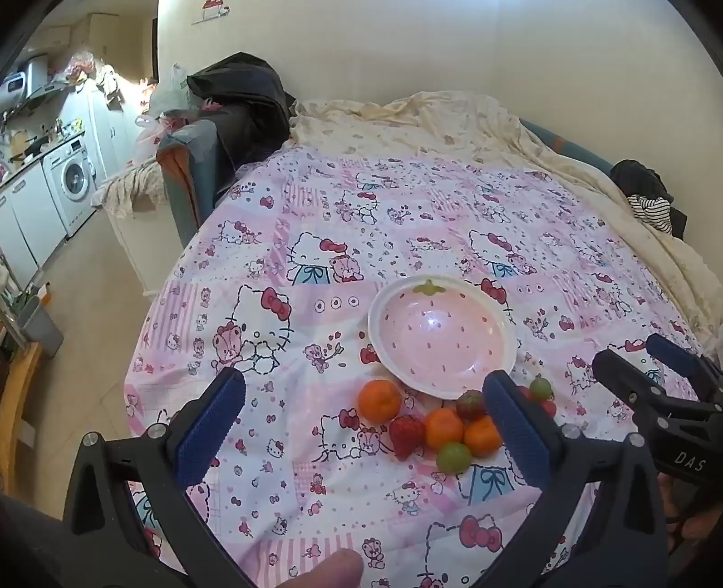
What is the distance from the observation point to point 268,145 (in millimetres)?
944

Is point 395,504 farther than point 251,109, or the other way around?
point 251,109

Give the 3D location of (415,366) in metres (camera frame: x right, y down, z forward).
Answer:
(0.065, 0.087, 0.323)

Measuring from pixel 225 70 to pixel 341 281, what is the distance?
1.169m

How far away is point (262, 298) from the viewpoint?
0.340 m

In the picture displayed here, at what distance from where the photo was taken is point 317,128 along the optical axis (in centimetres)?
105.2

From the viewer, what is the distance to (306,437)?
0.778 ft

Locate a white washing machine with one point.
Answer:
[73, 181]

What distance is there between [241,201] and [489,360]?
0.471 metres

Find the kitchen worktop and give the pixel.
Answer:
[39, 156]

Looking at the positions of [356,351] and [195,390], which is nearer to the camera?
[195,390]

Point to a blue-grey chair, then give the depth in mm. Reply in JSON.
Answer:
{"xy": [194, 181], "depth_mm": 418}

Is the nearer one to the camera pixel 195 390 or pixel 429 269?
pixel 195 390

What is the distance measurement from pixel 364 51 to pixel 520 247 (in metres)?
1.421

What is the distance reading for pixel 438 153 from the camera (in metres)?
0.944

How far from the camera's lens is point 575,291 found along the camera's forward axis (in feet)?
1.312

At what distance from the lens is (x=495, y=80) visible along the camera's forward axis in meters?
1.267

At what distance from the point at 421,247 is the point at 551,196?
2.059ft

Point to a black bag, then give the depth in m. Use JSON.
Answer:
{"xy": [239, 99], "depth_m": 0.839}

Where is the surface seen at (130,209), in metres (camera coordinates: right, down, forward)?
(-0.622, -0.225, 0.533)

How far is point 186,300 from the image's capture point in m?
0.318
